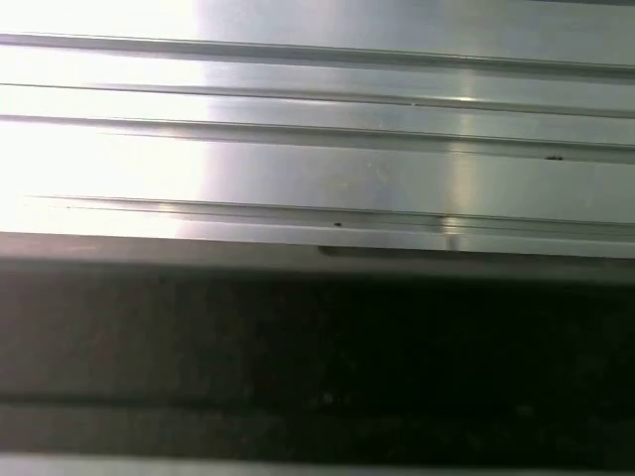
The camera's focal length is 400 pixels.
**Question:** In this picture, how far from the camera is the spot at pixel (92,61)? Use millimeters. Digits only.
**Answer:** 186

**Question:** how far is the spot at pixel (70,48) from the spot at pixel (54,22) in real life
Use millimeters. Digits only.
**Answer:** 13

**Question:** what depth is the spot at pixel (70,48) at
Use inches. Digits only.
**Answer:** 7.3

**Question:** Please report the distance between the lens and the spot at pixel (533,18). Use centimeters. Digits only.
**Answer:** 18.5

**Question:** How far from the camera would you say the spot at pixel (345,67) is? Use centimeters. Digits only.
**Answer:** 18.8

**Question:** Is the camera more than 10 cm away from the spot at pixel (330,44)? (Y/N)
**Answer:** Y

